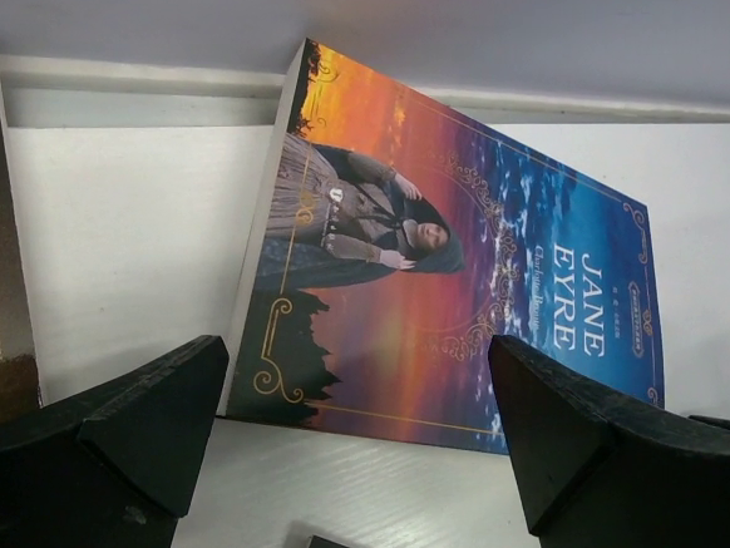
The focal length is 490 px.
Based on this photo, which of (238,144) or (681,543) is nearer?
(681,543)

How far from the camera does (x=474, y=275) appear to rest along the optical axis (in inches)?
7.97

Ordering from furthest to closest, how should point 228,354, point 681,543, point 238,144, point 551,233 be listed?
point 551,233, point 238,144, point 228,354, point 681,543

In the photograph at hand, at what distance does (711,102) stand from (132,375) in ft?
1.461

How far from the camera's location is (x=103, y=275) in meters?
0.167

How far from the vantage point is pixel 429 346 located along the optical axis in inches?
7.34

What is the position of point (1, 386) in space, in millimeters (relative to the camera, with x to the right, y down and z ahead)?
(-101, 32, 137)

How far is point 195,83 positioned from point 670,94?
32.1 cm

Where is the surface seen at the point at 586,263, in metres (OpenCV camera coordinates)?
(0.108, -0.005, 0.236)

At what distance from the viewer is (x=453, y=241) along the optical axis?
0.202m

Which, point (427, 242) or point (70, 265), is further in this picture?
point (427, 242)

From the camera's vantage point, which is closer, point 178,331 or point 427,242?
point 178,331

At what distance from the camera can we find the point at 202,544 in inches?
6.36

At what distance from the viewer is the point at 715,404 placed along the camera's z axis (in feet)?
1.019

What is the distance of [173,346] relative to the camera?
0.172 meters

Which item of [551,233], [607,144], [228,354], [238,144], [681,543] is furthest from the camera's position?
[607,144]

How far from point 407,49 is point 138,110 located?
115 millimetres

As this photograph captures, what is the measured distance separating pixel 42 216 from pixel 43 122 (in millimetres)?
35

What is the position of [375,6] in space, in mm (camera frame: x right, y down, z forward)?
(4, -101, 188)

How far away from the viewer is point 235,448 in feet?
0.569

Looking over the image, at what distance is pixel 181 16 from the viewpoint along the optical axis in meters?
0.172

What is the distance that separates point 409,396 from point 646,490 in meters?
0.117

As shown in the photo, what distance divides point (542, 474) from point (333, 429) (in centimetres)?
7.6
